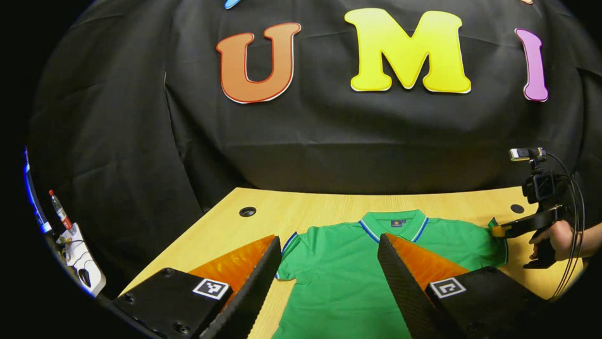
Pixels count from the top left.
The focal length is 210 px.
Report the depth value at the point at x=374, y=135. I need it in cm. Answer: approximately 51.5cm
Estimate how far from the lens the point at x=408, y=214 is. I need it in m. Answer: approximately 0.452m
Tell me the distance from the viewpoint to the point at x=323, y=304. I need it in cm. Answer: approximately 26.2cm
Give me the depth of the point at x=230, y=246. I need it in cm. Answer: approximately 44.3cm
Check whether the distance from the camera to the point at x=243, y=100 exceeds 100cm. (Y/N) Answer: N
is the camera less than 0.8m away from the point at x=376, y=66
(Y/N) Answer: Y
